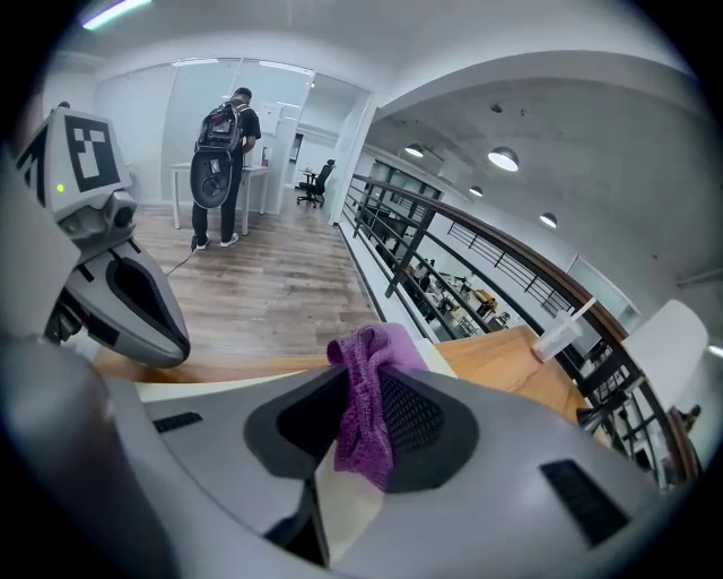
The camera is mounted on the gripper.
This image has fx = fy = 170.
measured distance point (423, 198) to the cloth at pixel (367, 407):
1436 millimeters.
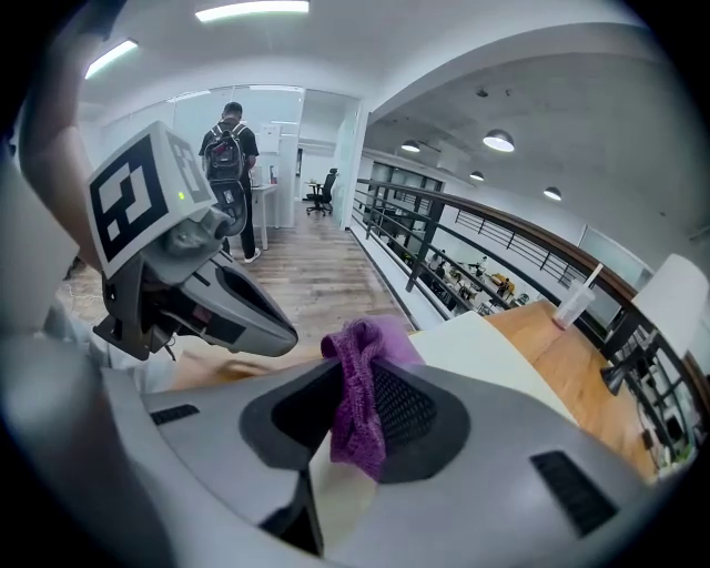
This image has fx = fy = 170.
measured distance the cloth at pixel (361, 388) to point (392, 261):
2012 millimeters.
